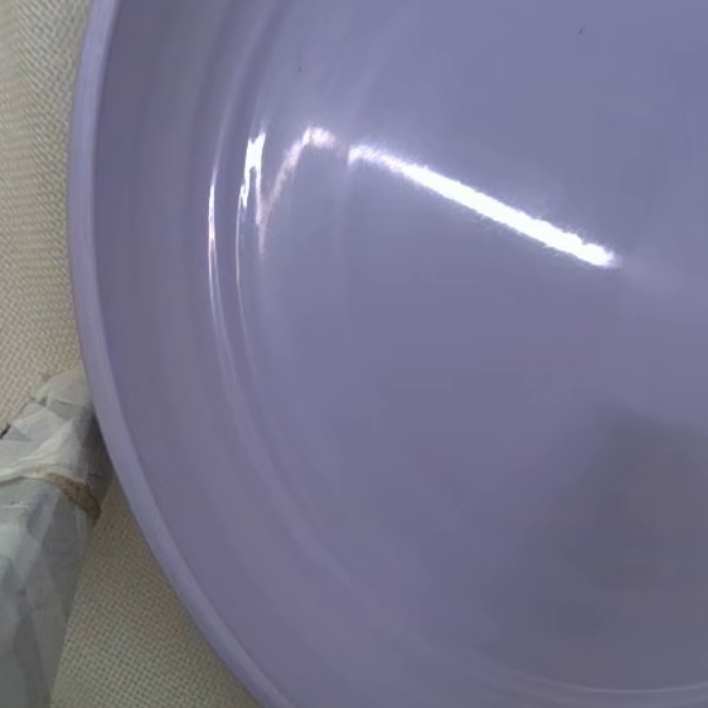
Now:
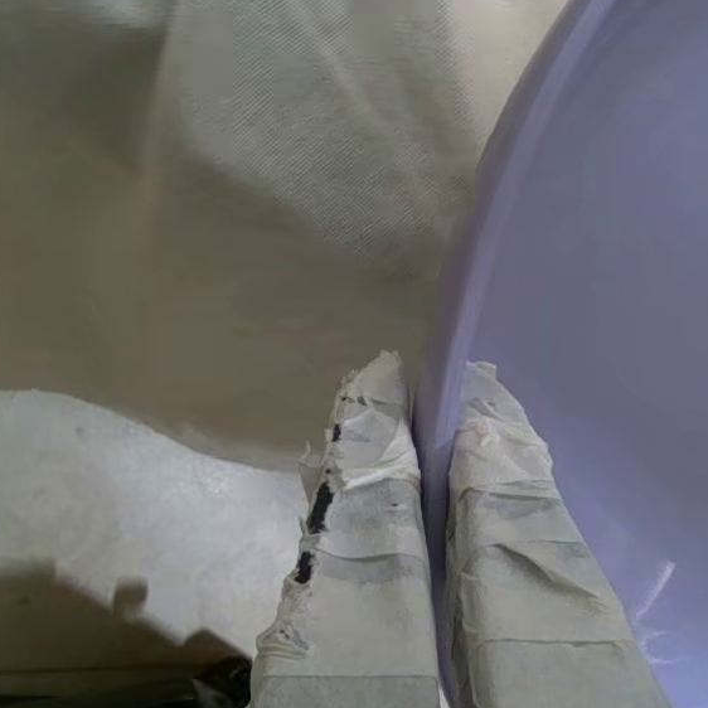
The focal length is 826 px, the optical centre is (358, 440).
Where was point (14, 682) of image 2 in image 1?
out of view
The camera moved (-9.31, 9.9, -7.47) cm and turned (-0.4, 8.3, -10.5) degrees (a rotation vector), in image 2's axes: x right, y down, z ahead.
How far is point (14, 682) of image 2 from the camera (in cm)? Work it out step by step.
Match in image 1: out of view, so can't triangulate
Depth by eye ≈ 63.2 cm
